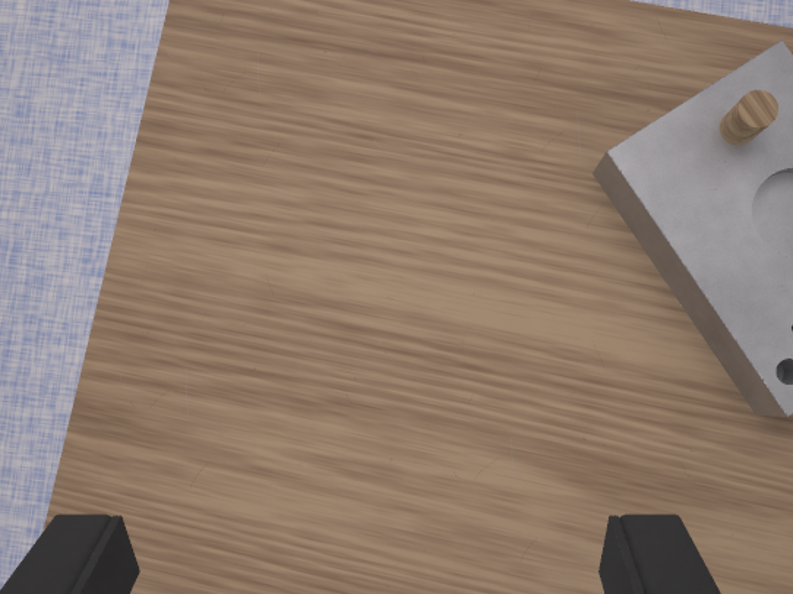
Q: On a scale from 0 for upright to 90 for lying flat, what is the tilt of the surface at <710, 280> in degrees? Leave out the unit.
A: 90
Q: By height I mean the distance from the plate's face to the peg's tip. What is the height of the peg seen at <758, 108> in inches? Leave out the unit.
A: 0.9
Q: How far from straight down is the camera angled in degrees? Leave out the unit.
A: 10
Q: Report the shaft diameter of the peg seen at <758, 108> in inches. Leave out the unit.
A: 0.8
